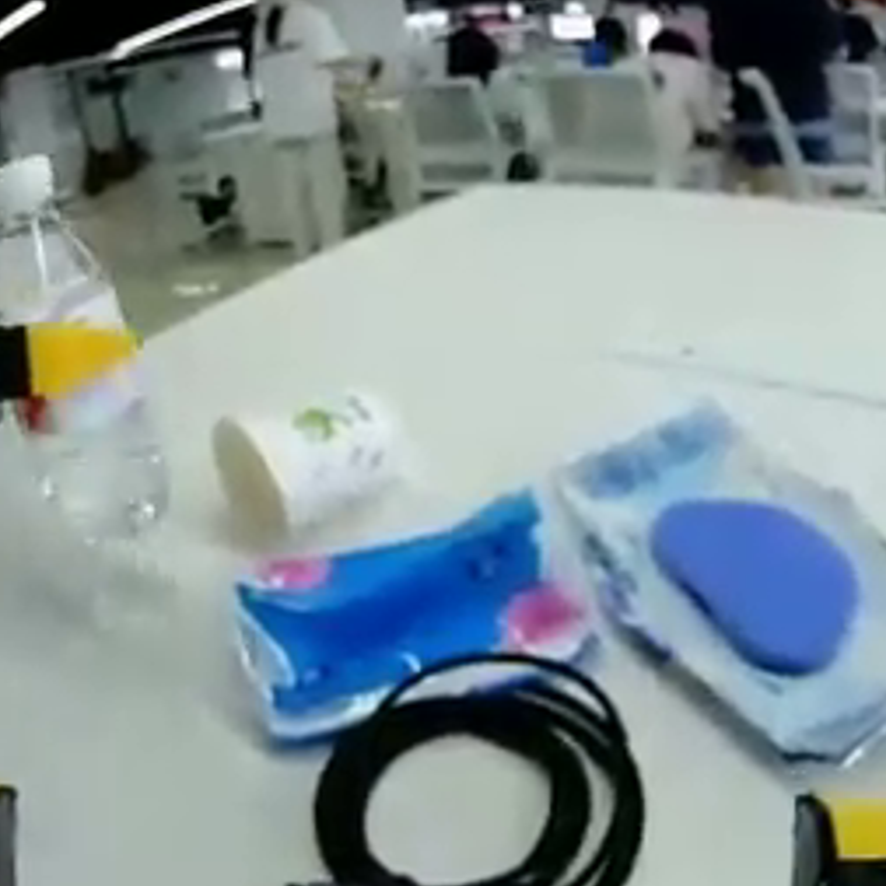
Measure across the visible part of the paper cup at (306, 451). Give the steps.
Physical span ≈ 5.7 cm
Edges: (298, 407), (321, 520)
Apparent span = √((321 - 298)² + (520 - 407)²) = 115 px
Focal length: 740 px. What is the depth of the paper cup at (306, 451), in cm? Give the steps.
Depth = focal length × physical span / apparent span = 740 × 5.7 / 115 = 36.7 cm
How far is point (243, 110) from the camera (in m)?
5.06
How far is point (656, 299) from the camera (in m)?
0.59
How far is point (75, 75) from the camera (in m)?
4.67
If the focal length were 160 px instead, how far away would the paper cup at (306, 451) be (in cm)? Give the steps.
Depth = focal length × physical span / apparent span = 160 × 5.7 / 115 = 7.9 cm
